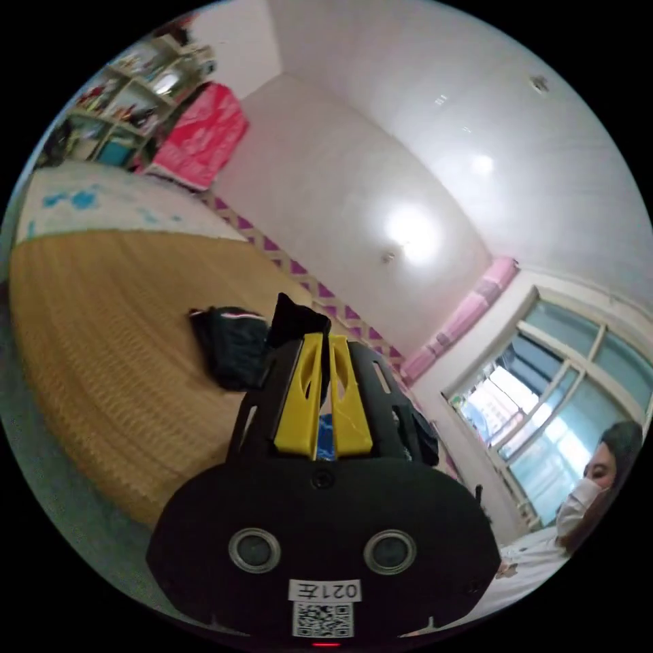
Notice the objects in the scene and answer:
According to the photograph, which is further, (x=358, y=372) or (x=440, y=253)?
(x=440, y=253)

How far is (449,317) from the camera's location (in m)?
2.124

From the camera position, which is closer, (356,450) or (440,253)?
(356,450)

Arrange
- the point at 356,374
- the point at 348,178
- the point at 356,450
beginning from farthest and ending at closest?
the point at 348,178 → the point at 356,374 → the point at 356,450

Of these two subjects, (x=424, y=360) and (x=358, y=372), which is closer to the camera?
(x=358, y=372)

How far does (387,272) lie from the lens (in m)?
2.017

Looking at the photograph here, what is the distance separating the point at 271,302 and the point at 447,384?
183.8 cm

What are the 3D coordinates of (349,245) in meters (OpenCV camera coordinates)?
(0.224, -0.930, 1.937)

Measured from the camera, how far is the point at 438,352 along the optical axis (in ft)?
6.642

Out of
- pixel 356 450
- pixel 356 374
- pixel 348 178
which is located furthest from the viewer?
pixel 348 178

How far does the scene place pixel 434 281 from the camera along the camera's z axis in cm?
201.1

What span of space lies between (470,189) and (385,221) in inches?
45.34

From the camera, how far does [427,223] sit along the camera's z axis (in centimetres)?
180.6

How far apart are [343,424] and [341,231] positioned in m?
2.137

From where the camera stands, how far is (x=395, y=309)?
2.145 m

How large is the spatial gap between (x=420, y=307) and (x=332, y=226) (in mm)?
1359

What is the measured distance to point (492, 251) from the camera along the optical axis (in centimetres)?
179.5

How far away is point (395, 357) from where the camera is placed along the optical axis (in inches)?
92.59

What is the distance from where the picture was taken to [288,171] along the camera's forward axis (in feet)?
5.442

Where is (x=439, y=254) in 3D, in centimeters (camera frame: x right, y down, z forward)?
(127.9, -90.1, 190.5)

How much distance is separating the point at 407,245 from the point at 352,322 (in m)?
1.080

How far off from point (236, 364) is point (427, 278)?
2174mm

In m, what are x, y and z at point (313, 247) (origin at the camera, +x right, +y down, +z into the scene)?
(-0.171, -0.913, 1.957)
